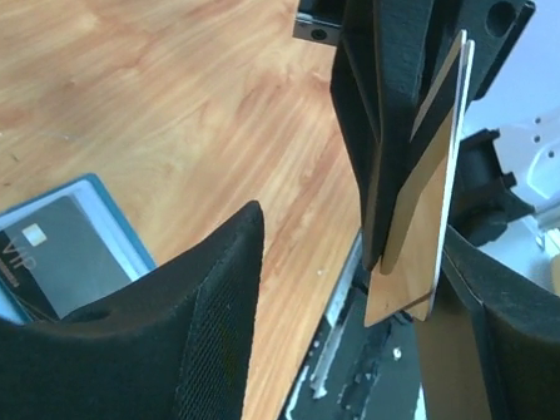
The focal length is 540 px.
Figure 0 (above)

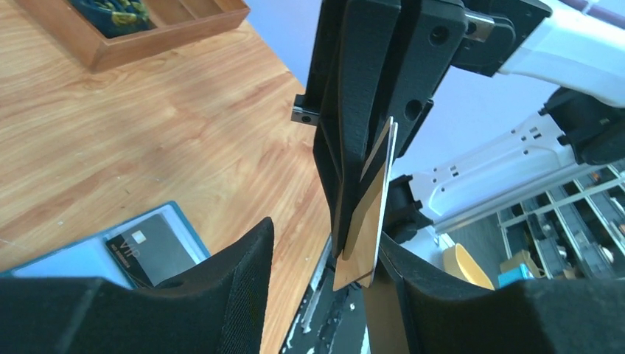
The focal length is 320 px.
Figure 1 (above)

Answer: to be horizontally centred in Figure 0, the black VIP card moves right.
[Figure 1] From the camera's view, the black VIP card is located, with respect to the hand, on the left.
